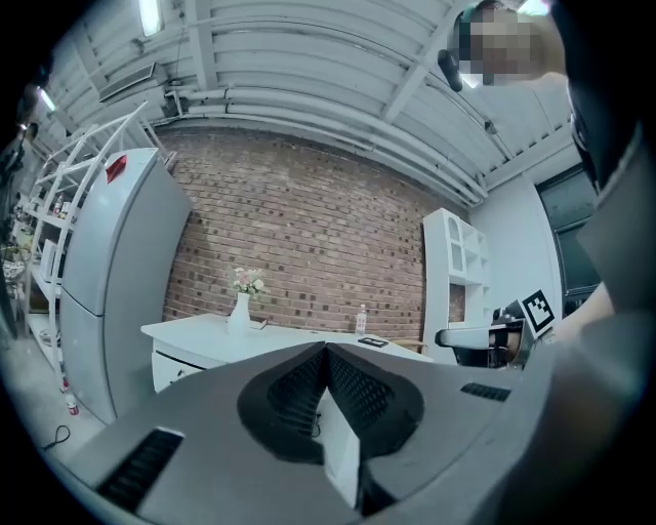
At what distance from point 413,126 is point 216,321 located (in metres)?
2.62

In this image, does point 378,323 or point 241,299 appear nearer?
point 241,299

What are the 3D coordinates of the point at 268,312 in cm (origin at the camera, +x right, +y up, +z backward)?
(-41.3, -36.1, -99.4)

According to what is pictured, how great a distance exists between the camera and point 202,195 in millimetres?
1016

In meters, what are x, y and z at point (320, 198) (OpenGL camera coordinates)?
(-0.068, 0.532, -1.283)

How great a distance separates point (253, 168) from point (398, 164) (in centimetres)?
162.9

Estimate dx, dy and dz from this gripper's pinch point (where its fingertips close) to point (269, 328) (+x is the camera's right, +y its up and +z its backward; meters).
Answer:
(-0.372, -0.371, -0.764)

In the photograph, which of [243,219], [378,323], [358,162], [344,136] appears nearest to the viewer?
[243,219]

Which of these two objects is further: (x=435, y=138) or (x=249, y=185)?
(x=435, y=138)

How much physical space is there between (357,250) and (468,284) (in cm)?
140.2

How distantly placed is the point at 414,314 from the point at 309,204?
4.523 feet

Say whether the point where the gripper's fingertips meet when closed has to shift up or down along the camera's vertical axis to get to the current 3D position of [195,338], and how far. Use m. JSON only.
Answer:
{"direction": "down", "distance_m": 0.248}

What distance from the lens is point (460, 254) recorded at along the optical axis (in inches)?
47.86

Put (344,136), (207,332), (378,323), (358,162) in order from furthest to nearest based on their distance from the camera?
(358,162)
(344,136)
(378,323)
(207,332)

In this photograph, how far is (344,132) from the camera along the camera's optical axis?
1304mm

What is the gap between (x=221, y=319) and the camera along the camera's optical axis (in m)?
0.82

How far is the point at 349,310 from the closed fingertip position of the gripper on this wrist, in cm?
110.1

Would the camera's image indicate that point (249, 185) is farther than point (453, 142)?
No

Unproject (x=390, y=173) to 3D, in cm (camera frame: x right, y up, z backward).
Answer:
(72.4, 101.0, -160.7)

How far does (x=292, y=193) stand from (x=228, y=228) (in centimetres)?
58.8

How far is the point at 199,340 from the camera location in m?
0.44

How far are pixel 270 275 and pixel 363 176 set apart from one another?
131.6cm

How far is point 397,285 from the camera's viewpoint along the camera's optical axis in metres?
1.31

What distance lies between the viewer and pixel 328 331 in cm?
107.4

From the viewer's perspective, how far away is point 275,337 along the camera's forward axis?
0.72 metres

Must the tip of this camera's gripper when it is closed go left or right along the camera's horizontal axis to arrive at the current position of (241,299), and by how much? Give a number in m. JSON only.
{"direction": "left", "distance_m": 0.396}

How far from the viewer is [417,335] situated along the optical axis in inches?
49.92
